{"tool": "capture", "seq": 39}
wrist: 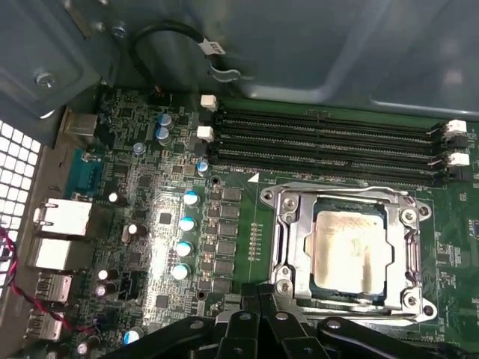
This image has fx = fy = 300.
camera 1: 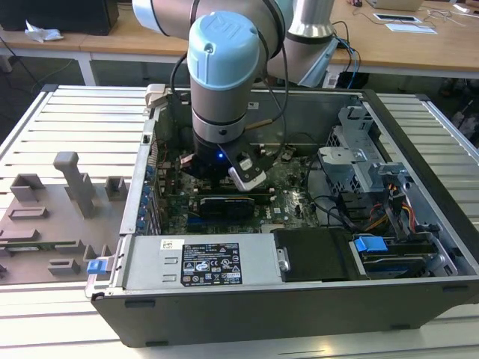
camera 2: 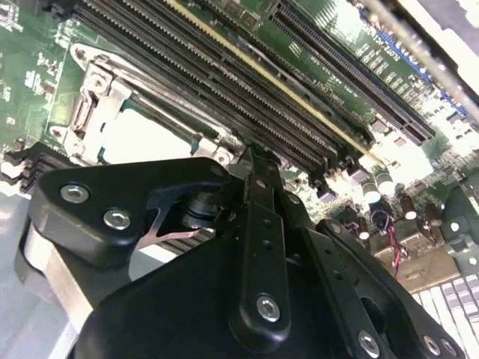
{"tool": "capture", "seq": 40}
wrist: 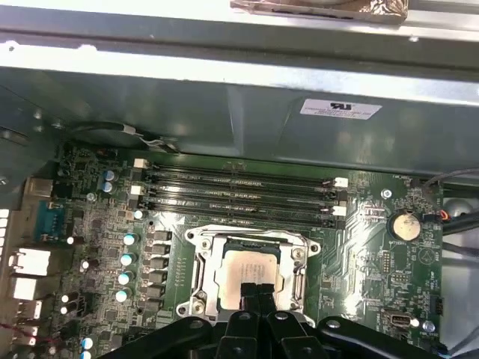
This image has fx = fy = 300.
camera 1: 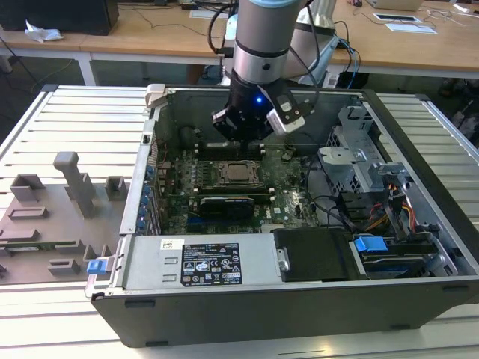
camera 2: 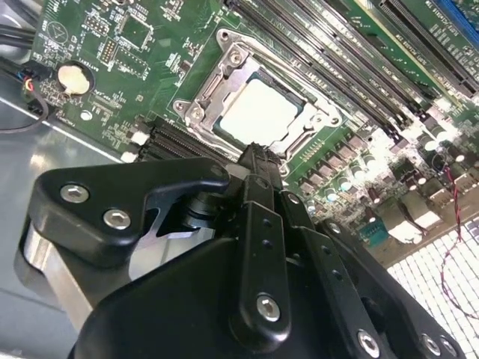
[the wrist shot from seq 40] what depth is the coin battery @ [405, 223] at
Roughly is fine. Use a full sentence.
The camera sees the coin battery @ [405, 223] at a depth of 22 centimetres.
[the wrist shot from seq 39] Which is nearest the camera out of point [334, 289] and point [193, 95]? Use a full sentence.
Between point [334, 289] and point [193, 95], the one more in the foreground is point [334, 289].
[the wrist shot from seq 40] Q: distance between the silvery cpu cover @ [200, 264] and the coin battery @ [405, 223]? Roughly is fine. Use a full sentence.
The silvery cpu cover @ [200, 264] and the coin battery @ [405, 223] are 15 centimetres apart.
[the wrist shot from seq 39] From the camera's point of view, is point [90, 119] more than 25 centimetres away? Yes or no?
No.
